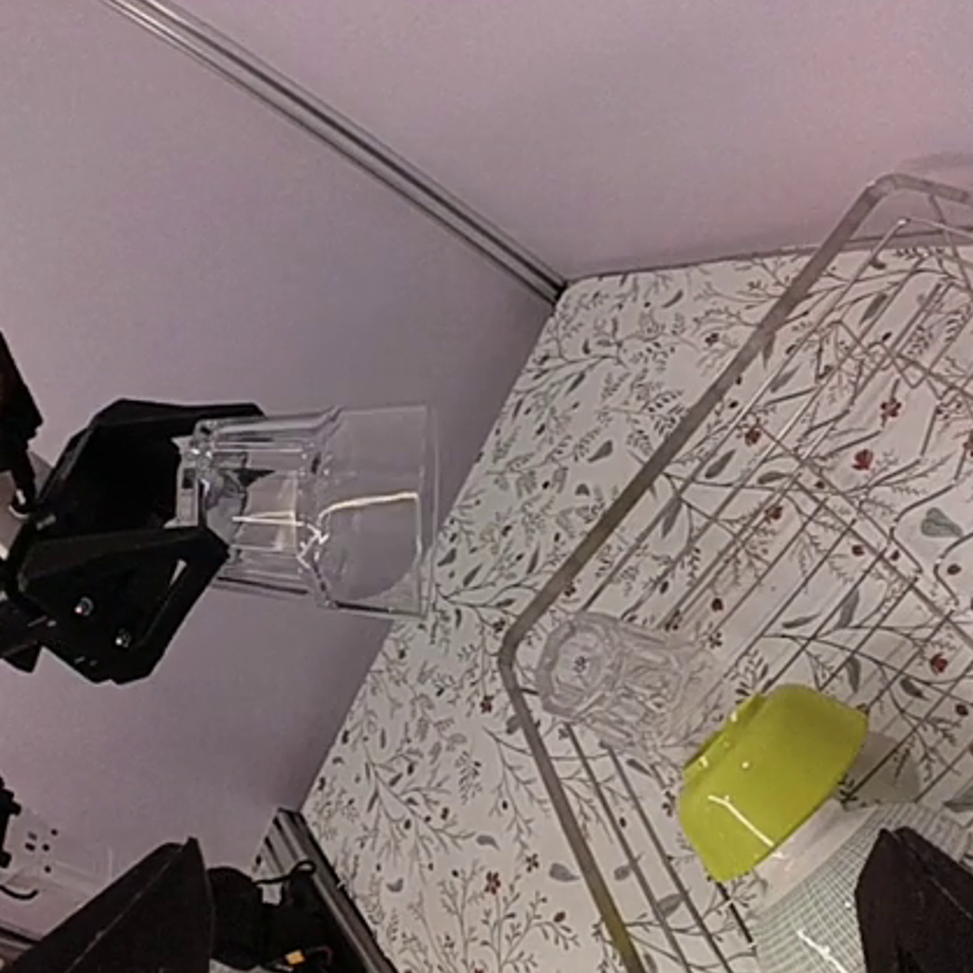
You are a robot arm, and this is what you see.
Right now, the yellow-green bowl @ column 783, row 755 is 10.6 inches from the gripper tips.
From the end effector fingertips to the dish rack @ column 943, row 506 it is 16.4 inches.
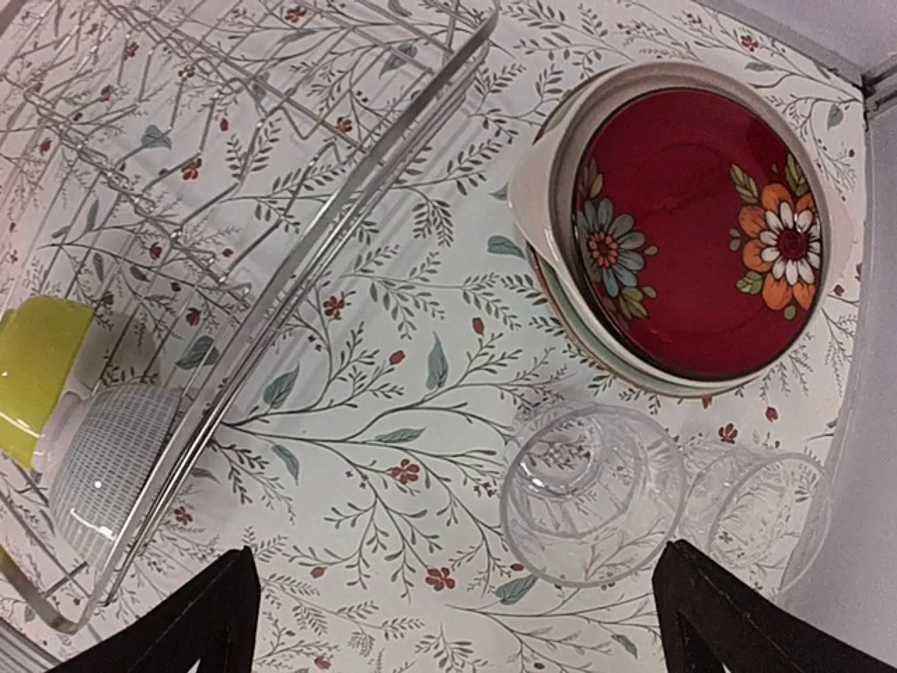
Right now, the dish rack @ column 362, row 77 is 11.4 inches from the gripper tips.
From the end effector fingertips to the dark red plate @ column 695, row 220 it is 8.7 inches.
